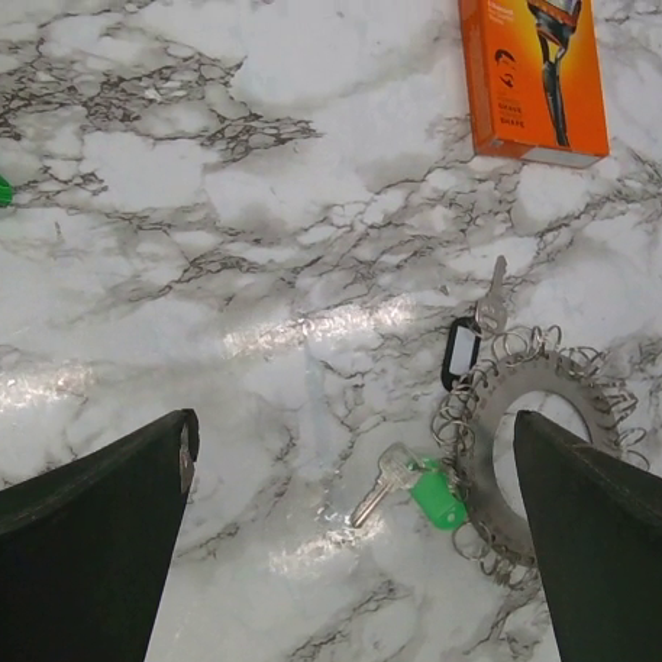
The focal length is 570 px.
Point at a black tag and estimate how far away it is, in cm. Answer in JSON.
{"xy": [462, 351], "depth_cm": 35.2}
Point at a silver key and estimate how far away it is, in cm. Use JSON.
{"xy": [394, 477], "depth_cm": 32.4}
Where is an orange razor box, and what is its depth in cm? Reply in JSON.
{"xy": [529, 49], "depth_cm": 37.7}
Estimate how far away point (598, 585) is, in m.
0.09
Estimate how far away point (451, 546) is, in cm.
33.5
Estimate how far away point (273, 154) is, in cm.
31.6
